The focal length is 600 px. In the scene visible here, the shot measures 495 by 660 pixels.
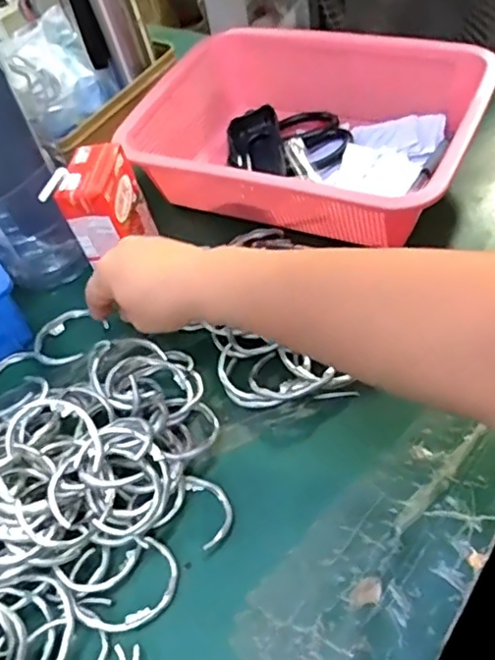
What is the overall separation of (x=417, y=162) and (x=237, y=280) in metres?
0.25

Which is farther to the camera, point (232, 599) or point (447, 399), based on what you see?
point (232, 599)

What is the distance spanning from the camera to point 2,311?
484mm

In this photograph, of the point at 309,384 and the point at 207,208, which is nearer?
the point at 309,384

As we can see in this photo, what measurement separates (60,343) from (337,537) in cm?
29.1

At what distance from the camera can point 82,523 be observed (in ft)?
1.26

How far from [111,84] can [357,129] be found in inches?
11.15

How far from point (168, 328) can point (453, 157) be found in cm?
24.5

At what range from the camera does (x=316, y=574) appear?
1.182ft

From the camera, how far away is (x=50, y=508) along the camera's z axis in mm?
359

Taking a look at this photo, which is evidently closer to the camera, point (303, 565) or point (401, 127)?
point (303, 565)

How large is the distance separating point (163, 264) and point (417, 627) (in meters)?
0.27

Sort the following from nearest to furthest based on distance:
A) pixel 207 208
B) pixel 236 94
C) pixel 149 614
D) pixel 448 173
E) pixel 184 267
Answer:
1. pixel 149 614
2. pixel 184 267
3. pixel 448 173
4. pixel 207 208
5. pixel 236 94

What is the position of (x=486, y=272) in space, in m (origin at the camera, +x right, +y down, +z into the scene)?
(0.115, -0.028, 0.290)

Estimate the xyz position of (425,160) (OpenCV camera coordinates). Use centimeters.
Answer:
(15.8, -15.0, 53.5)

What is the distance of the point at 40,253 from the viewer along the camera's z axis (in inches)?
21.43

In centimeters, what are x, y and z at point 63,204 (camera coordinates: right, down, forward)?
(-14.4, -9.8, 46.8)

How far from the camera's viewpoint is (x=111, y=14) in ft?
2.05

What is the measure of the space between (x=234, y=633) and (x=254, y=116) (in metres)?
0.45

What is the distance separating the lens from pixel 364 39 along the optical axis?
56.9cm

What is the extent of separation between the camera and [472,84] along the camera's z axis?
0.53 meters

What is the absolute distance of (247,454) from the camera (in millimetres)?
417

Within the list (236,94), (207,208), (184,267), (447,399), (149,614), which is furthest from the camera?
(236,94)
